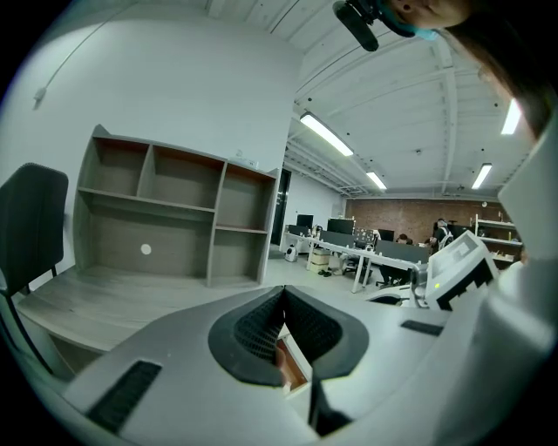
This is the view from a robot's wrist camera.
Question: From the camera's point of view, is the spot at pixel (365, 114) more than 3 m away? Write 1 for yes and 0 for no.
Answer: 0

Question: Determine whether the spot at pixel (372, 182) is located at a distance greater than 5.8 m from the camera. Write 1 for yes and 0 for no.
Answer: 0

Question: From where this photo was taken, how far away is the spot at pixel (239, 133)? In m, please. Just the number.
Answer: 0.61

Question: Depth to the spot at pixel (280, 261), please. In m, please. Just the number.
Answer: 3.26

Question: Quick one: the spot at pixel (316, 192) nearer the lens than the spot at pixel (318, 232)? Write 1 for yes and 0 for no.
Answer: 0

